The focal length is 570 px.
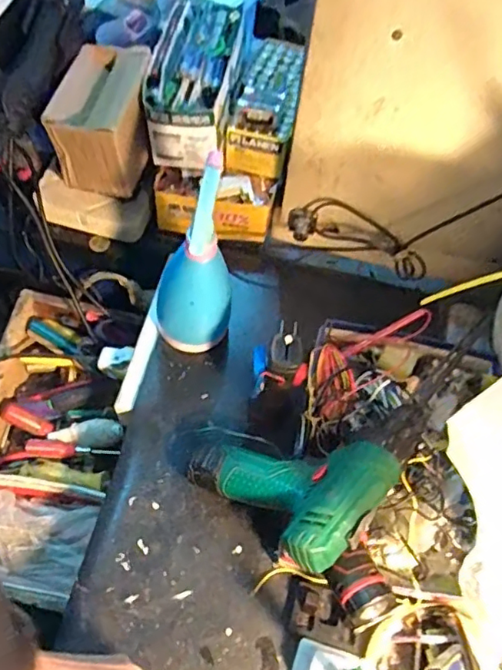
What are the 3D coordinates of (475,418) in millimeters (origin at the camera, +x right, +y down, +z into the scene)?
(128, 49, 337)

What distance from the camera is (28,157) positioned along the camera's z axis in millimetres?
736

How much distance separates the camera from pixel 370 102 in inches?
22.84

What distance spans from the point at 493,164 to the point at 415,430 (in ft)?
0.903

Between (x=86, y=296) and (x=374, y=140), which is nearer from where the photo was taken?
(x=374, y=140)

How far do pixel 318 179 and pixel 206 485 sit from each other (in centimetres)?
36.1

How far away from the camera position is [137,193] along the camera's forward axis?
72.0 cm

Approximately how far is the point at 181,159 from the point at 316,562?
0.468 metres

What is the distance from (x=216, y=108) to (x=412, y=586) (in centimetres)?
52.3

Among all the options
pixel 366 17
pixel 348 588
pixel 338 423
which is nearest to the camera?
pixel 348 588

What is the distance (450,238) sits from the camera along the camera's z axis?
28.36 inches

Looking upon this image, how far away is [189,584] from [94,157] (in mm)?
456

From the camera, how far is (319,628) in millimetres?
517

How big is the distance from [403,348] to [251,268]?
21.5 cm

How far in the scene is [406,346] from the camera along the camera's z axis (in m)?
0.653

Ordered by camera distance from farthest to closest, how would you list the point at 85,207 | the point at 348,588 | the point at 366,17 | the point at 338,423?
the point at 85,207 → the point at 338,423 → the point at 366,17 → the point at 348,588

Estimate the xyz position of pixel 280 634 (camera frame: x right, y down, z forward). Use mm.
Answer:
(28, 284, 513)

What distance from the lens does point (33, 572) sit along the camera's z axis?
1.991ft

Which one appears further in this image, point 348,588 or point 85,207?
point 85,207

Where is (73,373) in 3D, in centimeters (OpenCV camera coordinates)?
(-23.8, 5.2, 75.1)

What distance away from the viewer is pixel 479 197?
0.647 meters

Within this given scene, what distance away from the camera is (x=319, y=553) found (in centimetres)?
44.6

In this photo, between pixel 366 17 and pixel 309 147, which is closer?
pixel 366 17
